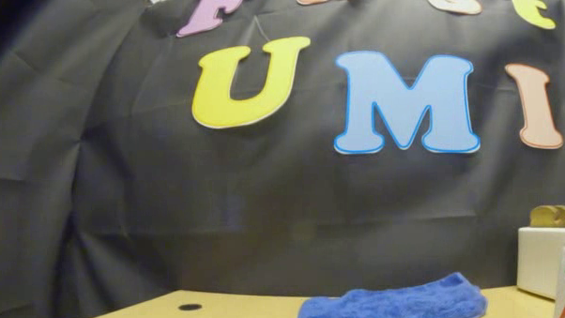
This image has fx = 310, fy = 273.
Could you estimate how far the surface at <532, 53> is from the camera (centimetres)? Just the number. 67.5
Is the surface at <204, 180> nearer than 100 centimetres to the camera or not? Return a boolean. True
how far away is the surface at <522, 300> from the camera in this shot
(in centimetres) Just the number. 40.6
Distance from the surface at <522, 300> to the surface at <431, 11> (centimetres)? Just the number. 98.5
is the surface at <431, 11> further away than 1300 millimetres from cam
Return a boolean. False
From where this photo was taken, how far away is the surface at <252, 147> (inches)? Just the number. 31.7
